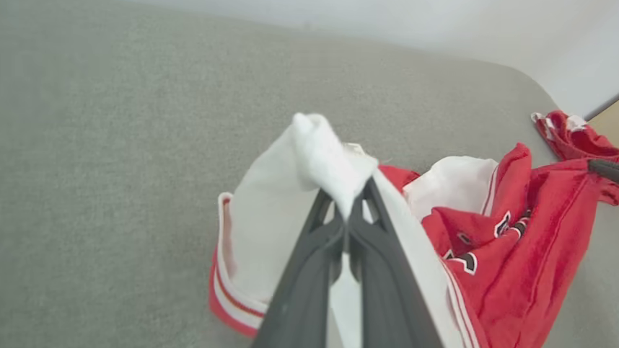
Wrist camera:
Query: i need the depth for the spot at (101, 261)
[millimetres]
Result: About 203 mm from the camera.
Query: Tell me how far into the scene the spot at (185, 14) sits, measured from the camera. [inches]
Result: 13.0 in, roughly.
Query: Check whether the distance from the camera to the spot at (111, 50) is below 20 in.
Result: yes
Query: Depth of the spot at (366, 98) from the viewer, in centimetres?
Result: 35.7 cm, roughly.
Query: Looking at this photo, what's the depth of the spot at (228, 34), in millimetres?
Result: It's 335 mm away.
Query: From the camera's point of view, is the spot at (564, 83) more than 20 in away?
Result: yes
